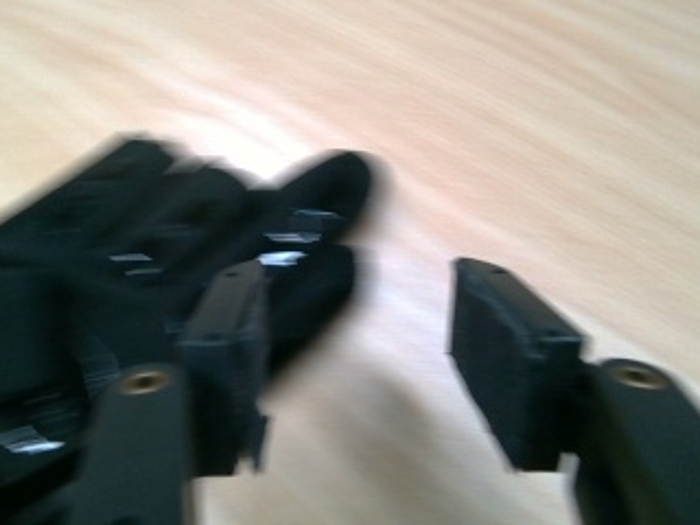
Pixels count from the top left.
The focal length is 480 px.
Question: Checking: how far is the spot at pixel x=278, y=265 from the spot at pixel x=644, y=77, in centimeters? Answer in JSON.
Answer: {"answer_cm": 16.6}

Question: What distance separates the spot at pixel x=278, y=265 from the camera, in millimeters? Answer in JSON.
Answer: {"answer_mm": 132}

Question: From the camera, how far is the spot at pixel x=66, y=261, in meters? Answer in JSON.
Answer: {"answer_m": 0.126}

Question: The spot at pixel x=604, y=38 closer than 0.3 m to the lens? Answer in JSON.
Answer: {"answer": true}

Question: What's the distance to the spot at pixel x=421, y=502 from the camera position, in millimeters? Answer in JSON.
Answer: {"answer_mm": 117}

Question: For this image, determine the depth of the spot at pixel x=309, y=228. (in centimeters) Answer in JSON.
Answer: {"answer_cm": 13.8}

